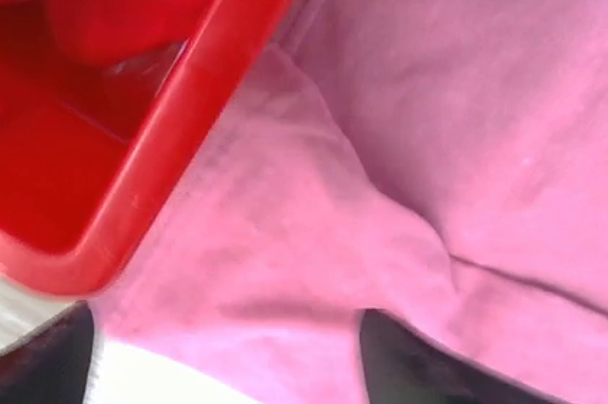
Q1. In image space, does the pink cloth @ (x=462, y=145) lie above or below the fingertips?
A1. Above.

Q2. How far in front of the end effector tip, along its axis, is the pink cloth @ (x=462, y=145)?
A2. 7.1 centimeters.

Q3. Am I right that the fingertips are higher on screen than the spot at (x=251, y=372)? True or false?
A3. True.

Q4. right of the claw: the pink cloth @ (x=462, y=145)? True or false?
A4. True.

